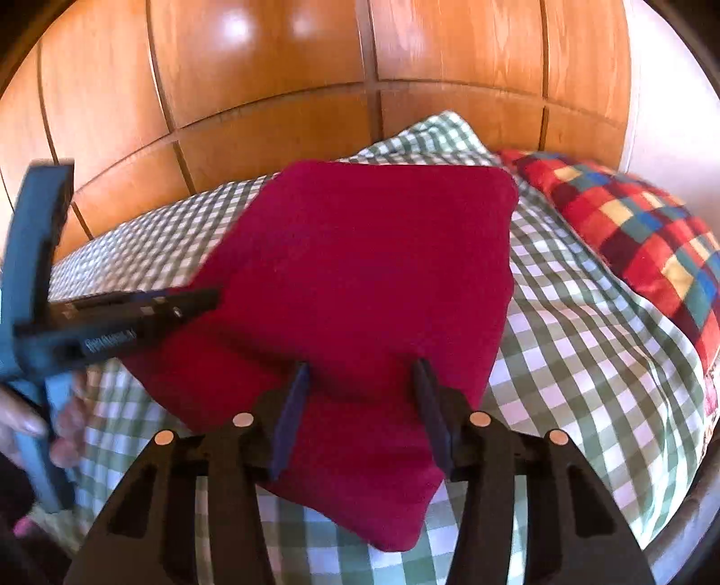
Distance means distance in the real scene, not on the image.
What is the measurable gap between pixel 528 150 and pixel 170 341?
0.707 meters

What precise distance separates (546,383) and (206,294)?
0.706 feet

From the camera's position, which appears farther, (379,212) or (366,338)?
(379,212)

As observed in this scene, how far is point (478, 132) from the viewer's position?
0.452 m

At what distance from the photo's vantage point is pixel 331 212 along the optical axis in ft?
0.642

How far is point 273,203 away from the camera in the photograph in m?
0.209

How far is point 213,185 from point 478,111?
0.563 meters

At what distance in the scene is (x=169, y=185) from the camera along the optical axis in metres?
0.462

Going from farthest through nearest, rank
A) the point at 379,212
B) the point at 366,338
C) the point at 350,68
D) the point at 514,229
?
the point at 350,68
the point at 514,229
the point at 379,212
the point at 366,338

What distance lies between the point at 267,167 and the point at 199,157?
148 millimetres

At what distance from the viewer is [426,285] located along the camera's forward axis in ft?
0.495

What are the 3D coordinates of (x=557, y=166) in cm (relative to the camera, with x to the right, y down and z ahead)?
(30.1, -20.5, 29.4)

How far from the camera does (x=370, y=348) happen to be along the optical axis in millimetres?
132

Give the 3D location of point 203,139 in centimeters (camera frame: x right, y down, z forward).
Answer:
(-29.7, -32.0, 41.2)

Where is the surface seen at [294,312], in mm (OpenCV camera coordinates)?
(-33, 4, 149)

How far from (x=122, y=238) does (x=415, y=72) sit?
65.8 cm

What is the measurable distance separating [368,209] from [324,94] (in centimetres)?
37.1

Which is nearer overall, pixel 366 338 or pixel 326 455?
pixel 326 455

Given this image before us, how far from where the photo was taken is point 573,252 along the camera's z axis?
9.14 inches

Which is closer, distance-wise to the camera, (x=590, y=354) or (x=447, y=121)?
(x=590, y=354)

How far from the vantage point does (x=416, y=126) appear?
443 mm

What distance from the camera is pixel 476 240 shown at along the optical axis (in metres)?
0.166

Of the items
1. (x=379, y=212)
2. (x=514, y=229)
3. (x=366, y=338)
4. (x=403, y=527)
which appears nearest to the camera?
(x=403, y=527)
